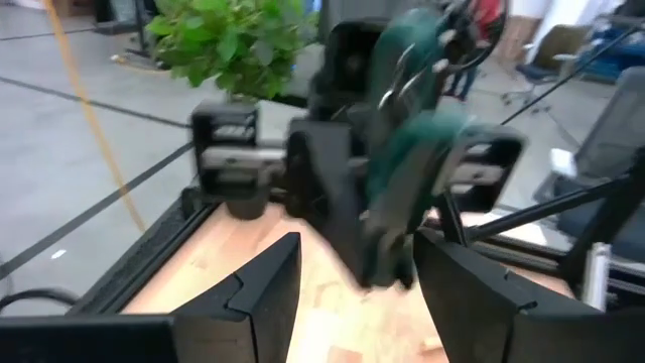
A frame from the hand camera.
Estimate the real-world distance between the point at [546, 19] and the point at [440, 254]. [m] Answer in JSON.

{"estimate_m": 6.22}

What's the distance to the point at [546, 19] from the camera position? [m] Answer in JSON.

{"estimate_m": 4.78}

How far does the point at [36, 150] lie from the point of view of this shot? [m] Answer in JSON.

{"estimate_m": 2.31}

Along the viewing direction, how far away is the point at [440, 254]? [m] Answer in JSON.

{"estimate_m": 0.09}

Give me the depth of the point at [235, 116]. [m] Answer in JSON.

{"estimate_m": 0.17}

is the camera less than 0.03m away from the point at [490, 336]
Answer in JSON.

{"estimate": false}

